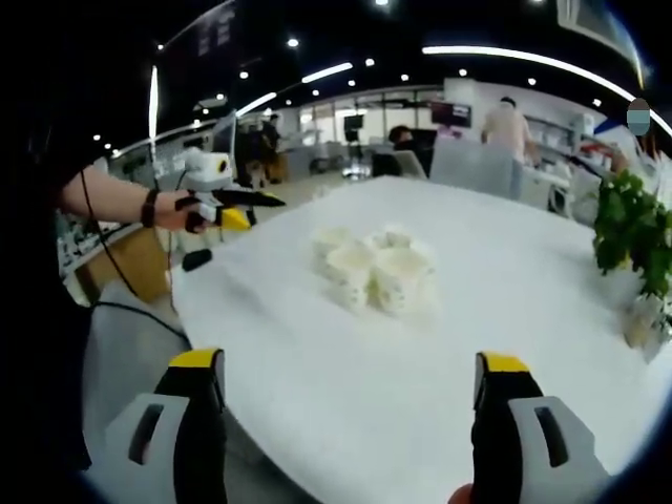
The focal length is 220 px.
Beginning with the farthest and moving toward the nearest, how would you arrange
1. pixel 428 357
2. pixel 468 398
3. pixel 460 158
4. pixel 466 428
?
1. pixel 460 158
2. pixel 428 357
3. pixel 468 398
4. pixel 466 428

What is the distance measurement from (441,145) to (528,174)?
72.14 inches

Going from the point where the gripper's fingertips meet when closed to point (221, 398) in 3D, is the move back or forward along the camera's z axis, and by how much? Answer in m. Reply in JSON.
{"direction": "back", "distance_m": 0.057}

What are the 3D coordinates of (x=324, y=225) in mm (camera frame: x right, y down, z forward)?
(-65, -92, 668)

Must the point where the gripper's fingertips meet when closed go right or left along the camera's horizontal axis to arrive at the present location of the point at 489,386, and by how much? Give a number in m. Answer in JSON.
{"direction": "right", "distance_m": 0.048}

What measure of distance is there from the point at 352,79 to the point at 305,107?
1.48m

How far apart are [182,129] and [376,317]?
6.41m

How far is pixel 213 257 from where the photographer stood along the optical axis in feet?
1.78

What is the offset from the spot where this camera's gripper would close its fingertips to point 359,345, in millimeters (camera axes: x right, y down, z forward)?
(7, 70, 165)

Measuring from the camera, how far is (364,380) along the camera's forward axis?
245 mm

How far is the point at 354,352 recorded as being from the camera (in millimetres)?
284

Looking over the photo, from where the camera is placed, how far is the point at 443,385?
222mm

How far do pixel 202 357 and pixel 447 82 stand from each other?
17.755 feet

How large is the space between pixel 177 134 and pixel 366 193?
19.551 ft

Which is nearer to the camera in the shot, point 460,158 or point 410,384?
point 410,384

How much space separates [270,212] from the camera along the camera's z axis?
132.14 inches

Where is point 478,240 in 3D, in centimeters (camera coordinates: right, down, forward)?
(35.3, -4.0, 52.5)

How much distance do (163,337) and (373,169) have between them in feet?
15.03

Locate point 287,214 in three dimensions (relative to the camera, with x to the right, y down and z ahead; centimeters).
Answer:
(-21.5, -14.9, 78.0)

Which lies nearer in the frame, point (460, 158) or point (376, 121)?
point (460, 158)

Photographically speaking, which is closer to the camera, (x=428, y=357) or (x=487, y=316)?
(x=428, y=357)

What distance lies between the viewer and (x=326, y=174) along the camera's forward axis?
5186mm

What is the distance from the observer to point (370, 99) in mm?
4548

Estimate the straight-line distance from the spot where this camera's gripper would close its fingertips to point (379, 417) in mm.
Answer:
146

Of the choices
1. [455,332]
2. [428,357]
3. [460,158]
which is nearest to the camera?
[428,357]

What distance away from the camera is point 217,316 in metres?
0.35

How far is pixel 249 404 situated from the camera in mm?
212
